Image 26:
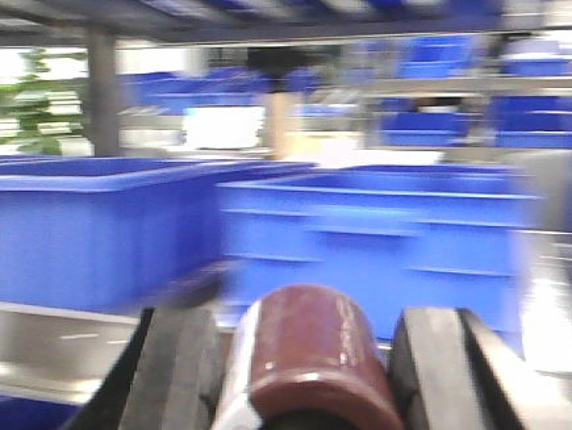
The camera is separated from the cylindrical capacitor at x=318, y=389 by 97mm.
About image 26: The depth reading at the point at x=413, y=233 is 627mm.
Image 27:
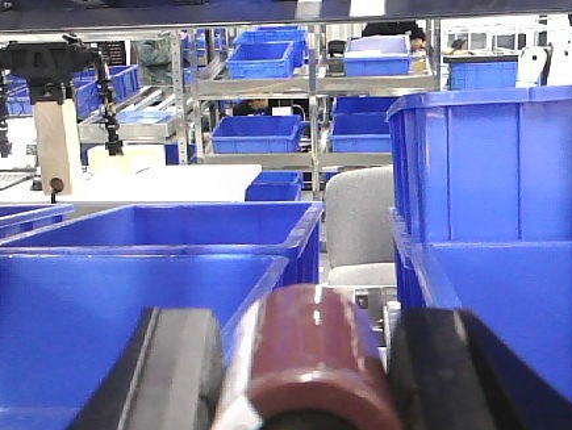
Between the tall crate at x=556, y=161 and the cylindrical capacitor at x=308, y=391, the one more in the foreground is the cylindrical capacitor.
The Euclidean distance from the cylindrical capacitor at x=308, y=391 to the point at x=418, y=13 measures 926mm.
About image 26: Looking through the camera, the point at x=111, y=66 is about 1403mm away.
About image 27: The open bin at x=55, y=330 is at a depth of 653mm.
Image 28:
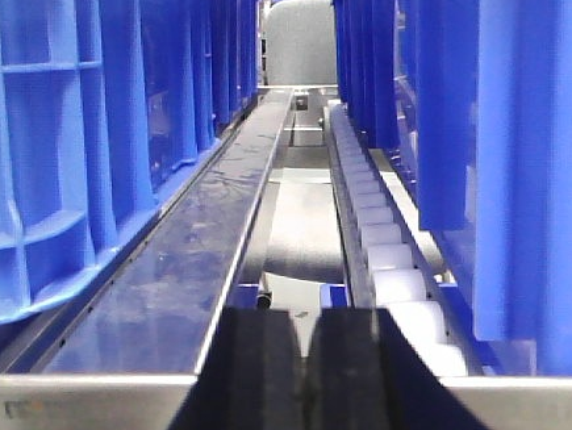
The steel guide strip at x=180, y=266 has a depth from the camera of 263mm.
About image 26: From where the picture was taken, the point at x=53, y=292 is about 749mm away.
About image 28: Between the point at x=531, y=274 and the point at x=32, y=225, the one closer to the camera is the point at x=531, y=274.
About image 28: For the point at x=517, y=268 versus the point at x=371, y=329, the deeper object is the point at x=517, y=268.
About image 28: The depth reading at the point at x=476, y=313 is 212mm.
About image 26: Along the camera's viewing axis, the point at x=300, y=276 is 682mm out.
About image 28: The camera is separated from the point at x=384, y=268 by 315mm.
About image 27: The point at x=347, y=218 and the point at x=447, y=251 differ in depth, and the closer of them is the point at x=447, y=251.
